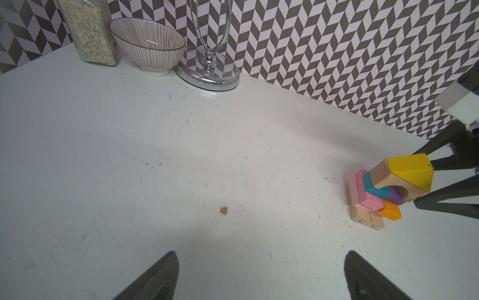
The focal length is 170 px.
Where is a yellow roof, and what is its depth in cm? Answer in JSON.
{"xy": [412, 170], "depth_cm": 22.4}
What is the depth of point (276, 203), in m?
0.244
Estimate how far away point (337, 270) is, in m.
0.214
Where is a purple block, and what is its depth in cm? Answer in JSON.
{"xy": [397, 194], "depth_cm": 24.9}
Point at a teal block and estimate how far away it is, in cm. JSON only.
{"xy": [373, 190], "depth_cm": 25.2}
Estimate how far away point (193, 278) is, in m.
0.162
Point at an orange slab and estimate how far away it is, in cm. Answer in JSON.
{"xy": [390, 211], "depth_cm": 24.8}
